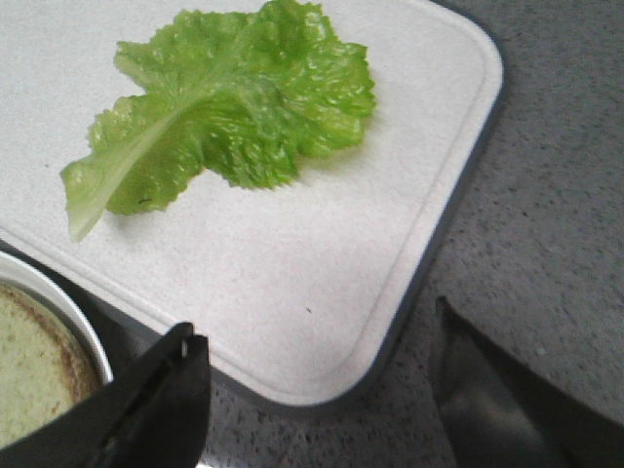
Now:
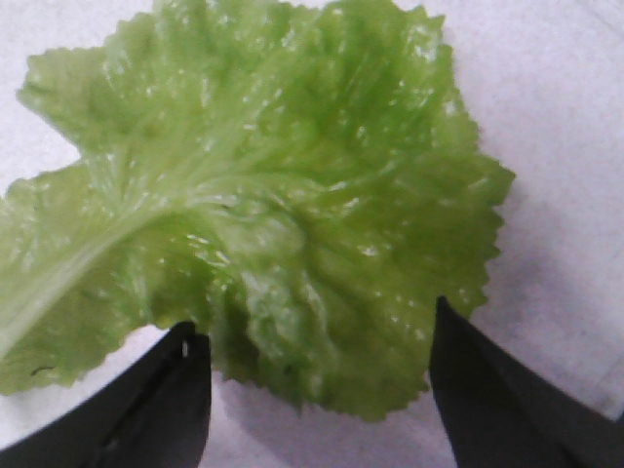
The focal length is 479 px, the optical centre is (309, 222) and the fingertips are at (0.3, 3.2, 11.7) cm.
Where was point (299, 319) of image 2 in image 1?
[280, 119]
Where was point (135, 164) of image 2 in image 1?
[180, 84]
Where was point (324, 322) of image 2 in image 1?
[294, 121]
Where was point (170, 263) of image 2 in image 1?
[207, 133]
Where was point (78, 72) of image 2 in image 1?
[139, 52]
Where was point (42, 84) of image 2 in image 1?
[124, 54]
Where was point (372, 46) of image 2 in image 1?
[290, 20]
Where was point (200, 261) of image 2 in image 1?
[223, 132]
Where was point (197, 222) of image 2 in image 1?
[219, 99]
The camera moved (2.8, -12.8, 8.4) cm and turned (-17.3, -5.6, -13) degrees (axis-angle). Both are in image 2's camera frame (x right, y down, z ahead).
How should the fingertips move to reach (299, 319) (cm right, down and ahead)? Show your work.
Same point in image 1: (280, 119)
Lens distortion: small
Corrected for the turn = (280, 119) rotated by (17.3, 5.6, 13) degrees = (371, -46)
Parallax in y = -46 - 319 = -365 px
Pixels from centre = -46 - 222 = -268 px
Depth = (focal length * move down - pixels from centre * move ahead) / parallax = (479 * (-12.8) - (-268) * 8.4) / (-365) = (-6131.2 - (-2251.2)) / (-365) = -3880 / (-365) = 10.6 cm
Right of the camera = (x - centre x) * depth / focal length = (299 - 309) * 10.6 / 479 = -0.2 cm
Down from the camera = (y - centre y) * depth / focal length = (319 - 222) * 10.6 / 479 = 2.1 cm
From the fingertips = (right, down, depth) - fingertips = (-0.2, 2.1, 10.6) - (0.3, 3.2, 11.7) = (-0.5, -1.1, -1.1) cm
If I closed now, would that point be between the fingertips? maybe
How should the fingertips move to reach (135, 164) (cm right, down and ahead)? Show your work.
Same point in image 1: (180, 84)
Lens distortion: small
Corrected for the turn = (180, 84) rotated by (17.3, 5.6, 13) degrees = (269, -113)
Parallax in y = -113 - 164 = -277 px
Pixels from centre = -113 - 222 = -335 px
Depth = (focal length * move down - pixels from centre * move ahead) / parallax = (479 * (-12.8) - (-335) * 8.4) / (-277) = (-6131.2 - (-2814)) / (-277) = -3317.2 / (-277) = 12.0 cm
Right of the camera = (x - centre x) * depth / focal length = (135 - 309) * 12.0 / 479 = -4.4 cm
Down from the camera = (y - centre y) * depth / focal length = (164 - 222) * 12.0 / 479 = -1.5 cm
From the fingertips = (right, down, depth) - fingertips = (-4.4, -1.5, 12.0) - (0.3, 3.2, 11.7) = (-4.7, -4.7, 0.3) cm
If I closed now, would that point be between the fingertips? no
